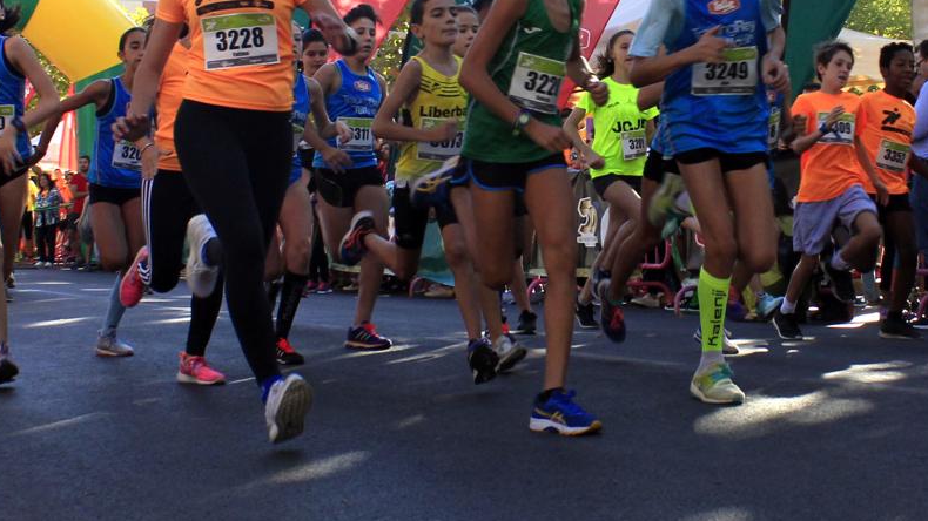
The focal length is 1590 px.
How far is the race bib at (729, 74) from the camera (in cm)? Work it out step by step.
Edges: (691, 71), (758, 71)
True size ≈ 26.3 cm
Size in pixels = 758 - 691 = 67 px
Distance = focal length * true size / size in pixels = 1590 * 26.3 / 67 = 624.1 cm
